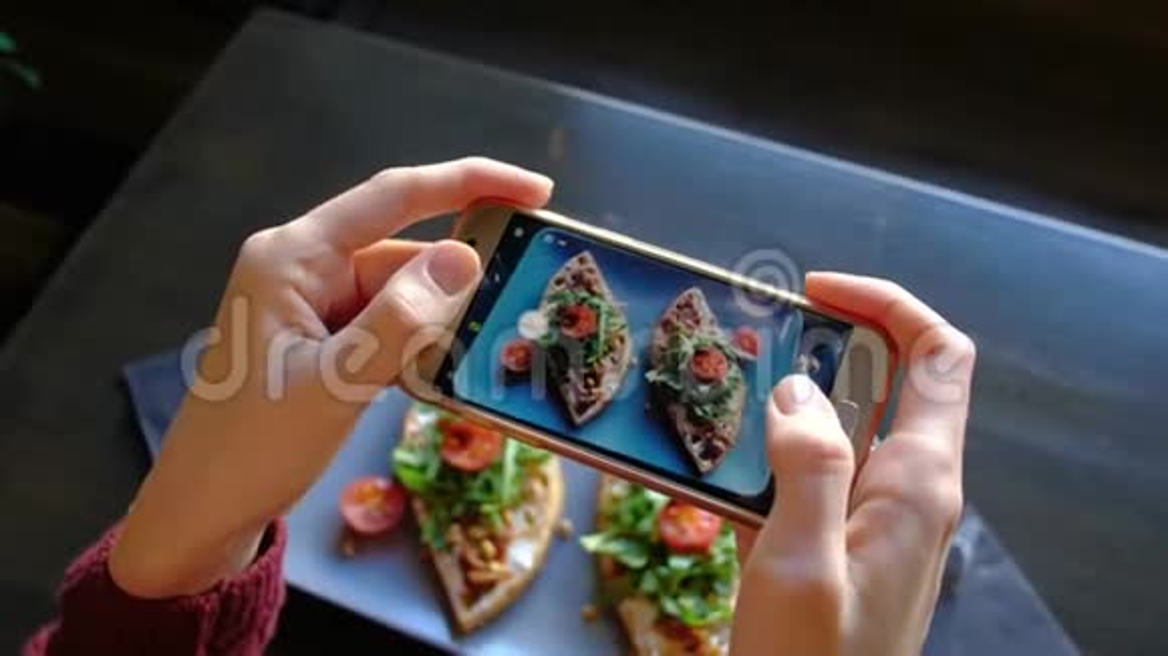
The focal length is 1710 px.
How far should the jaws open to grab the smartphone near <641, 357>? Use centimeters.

7.4

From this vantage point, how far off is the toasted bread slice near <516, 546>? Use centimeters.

63.6

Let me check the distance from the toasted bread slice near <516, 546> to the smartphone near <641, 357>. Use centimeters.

10.7

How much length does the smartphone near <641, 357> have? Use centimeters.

14.1

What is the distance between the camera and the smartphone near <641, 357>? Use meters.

0.569

